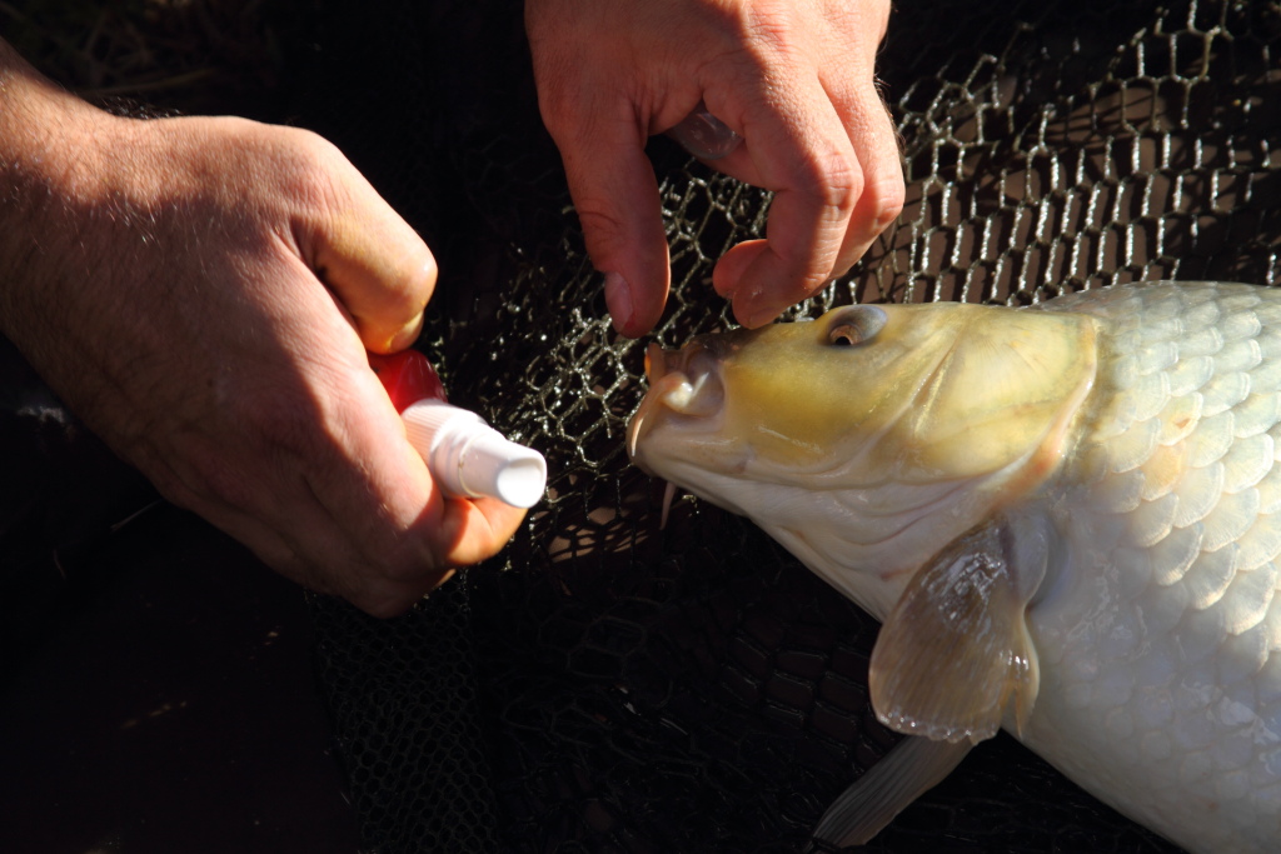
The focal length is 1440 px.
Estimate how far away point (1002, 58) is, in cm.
50.8
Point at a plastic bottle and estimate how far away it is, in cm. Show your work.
Location: (458, 437)
Edges: (370, 356), (533, 504)
Apparent span = √((533 − 370)² + (504 − 356)²) = 220 px
Physical span ≈ 5.6 cm
Distance = focal length × physical span ÷ apparent span = 1440 × 5.6 ÷ 220 = 36.7 cm
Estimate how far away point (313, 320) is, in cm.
35.4
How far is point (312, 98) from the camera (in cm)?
50.0
